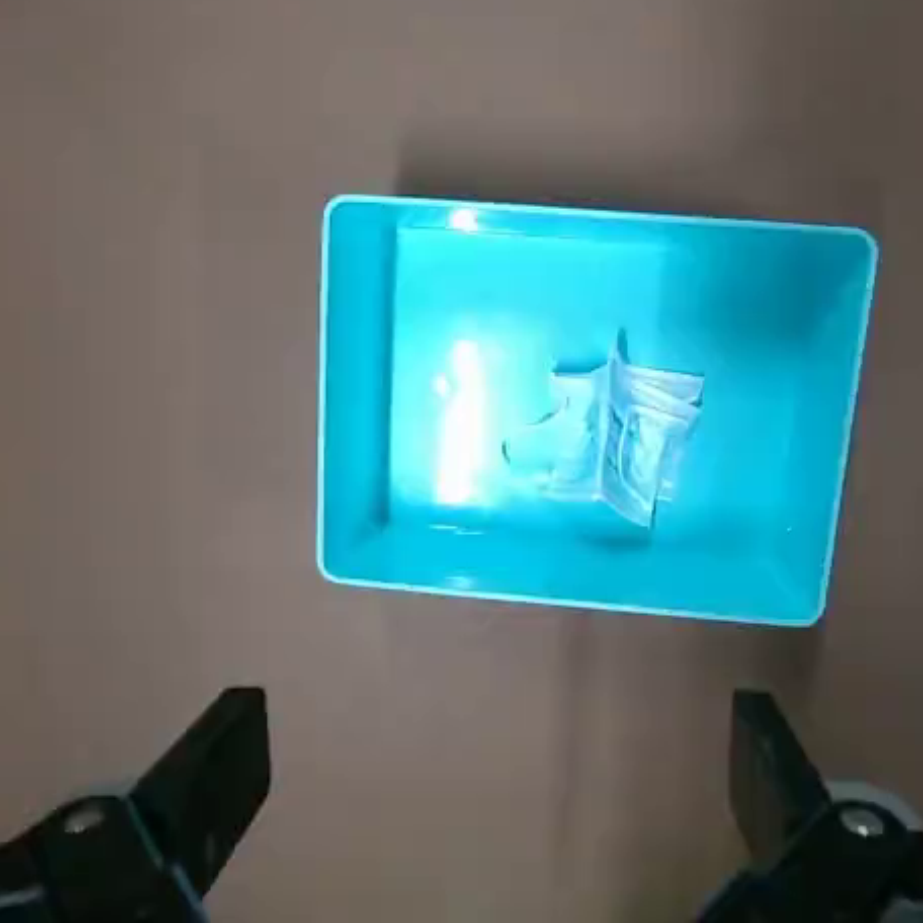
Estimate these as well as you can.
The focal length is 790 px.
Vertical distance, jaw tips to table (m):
0.43
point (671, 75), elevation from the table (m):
0.00
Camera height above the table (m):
0.57
